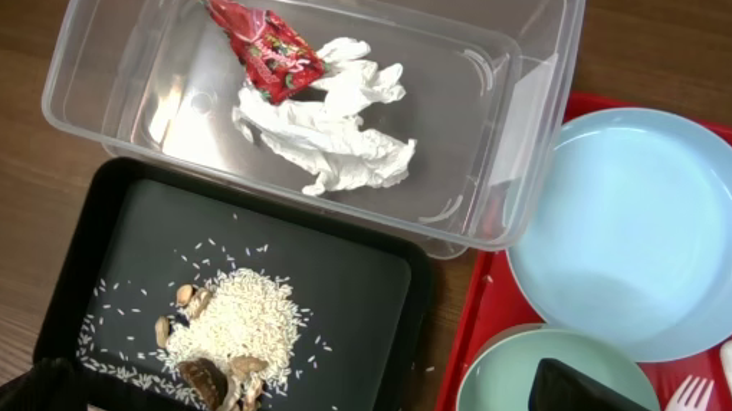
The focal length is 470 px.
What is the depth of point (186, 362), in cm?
36.2
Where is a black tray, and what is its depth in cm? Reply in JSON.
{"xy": [156, 211], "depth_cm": 39.3}
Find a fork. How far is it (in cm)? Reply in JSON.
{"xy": [686, 408], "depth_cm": 33.3}
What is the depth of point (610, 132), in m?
0.36
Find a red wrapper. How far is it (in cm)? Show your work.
Location: (281, 61)
Edges: (233, 51), (275, 16)
Apparent size = sqrt((275 - 233)**2 + (51 - 16)**2) = 55 px
True size ~ 4.5 cm
Distance = focal length * true size / apparent size = 470 * 4.5 / 55 = 38.5 cm
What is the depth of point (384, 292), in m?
0.37
